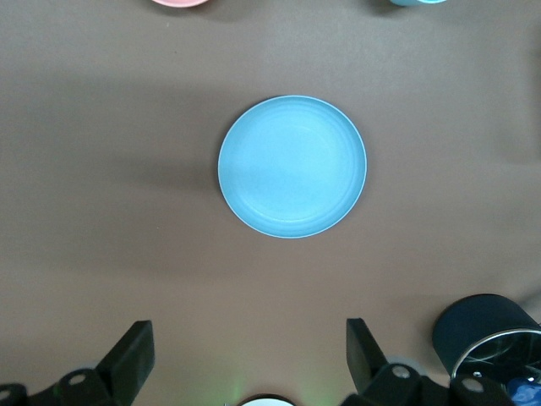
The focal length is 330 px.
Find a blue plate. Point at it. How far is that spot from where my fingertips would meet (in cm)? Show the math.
Where the fingertips would meet: pixel (250, 323), depth: about 16.4 cm
Blue plate: pixel (292, 165), depth: about 45.4 cm
Ahead = object depth - fingertip depth = 45.4 - 16.4 = 29.0 cm
Right of the fingertips: about 3.8 cm
Down from the fingertips: about -11.4 cm
Total distance = sqrt(ahead^2 + right^2 + down^2) = sqrt(29.0^2 + 3.8^2 + (-11.4)^2) = 31.4 cm
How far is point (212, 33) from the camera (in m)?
0.395
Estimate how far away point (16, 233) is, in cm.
49.9
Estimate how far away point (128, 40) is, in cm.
39.8
